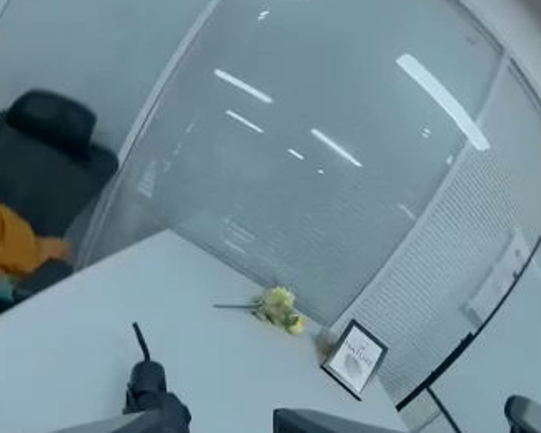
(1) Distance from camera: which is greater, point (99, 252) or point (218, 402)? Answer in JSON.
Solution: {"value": "point (99, 252)"}
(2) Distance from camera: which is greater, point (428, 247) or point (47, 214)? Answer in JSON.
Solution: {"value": "point (428, 247)"}
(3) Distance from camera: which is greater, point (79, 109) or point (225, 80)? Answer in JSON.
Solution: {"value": "point (225, 80)"}
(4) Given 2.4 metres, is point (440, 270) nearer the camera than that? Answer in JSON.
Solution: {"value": true}
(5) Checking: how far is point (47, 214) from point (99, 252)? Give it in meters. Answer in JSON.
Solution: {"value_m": 0.310}
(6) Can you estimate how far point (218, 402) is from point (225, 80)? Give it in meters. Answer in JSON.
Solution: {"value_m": 1.014}
